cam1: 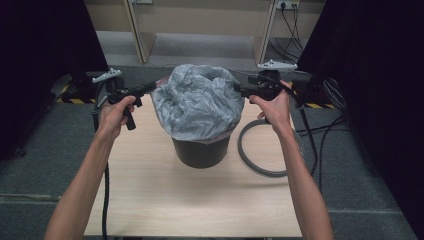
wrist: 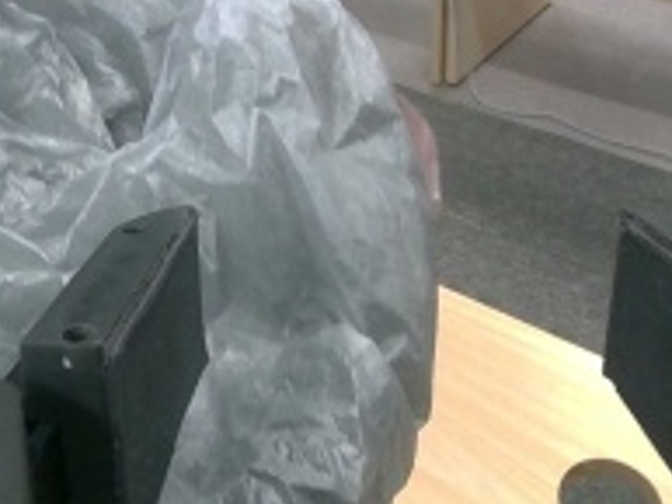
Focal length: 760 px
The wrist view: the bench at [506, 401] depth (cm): 43
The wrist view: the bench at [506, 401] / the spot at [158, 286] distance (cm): 37
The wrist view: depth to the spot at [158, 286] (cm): 8
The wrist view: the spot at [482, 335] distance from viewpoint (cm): 46
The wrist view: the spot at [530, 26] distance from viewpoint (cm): 203
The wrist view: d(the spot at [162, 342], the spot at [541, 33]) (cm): 209
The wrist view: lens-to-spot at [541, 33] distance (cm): 200
